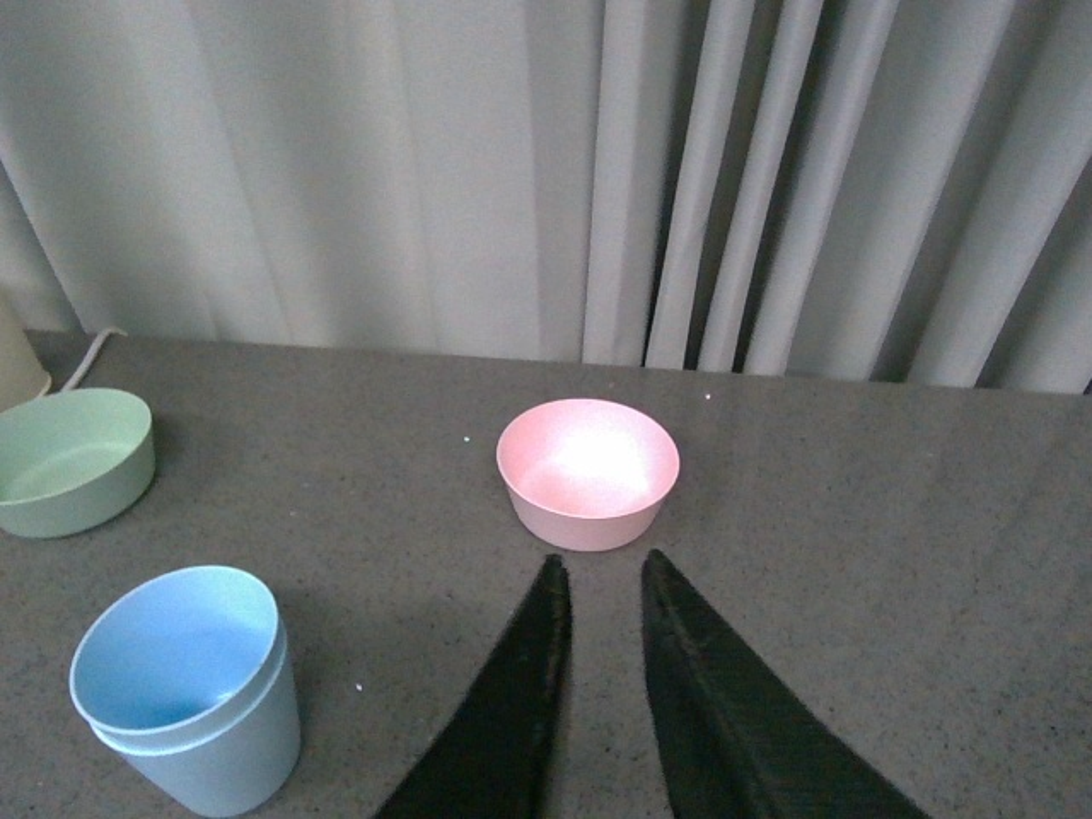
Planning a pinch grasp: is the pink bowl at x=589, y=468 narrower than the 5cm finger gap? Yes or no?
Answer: no
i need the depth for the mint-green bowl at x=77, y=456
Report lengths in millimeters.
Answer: 498mm
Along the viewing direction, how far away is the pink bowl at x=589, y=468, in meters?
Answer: 0.494m
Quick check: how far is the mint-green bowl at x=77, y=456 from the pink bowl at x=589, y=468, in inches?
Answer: 14.9in
